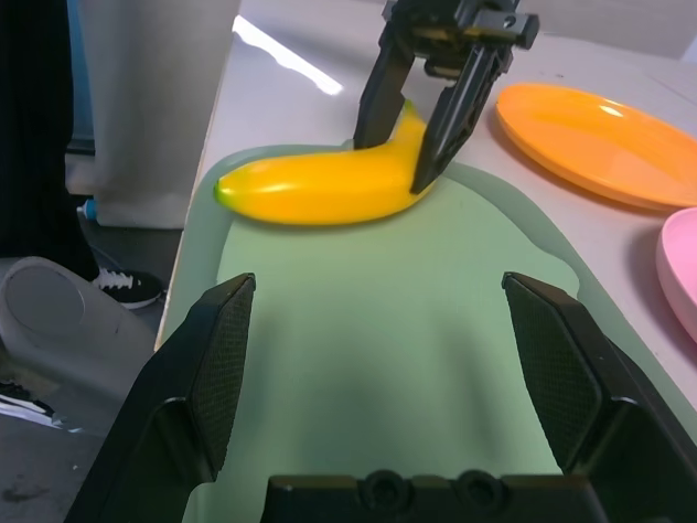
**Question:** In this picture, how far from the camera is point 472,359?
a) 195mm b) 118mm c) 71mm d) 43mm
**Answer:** a

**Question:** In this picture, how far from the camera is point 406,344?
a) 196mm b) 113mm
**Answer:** a

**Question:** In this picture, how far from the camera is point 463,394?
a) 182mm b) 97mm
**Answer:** a

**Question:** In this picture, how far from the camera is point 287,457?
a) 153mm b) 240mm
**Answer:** a

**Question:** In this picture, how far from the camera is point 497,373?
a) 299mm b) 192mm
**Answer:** b

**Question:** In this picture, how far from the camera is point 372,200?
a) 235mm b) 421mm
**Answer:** a

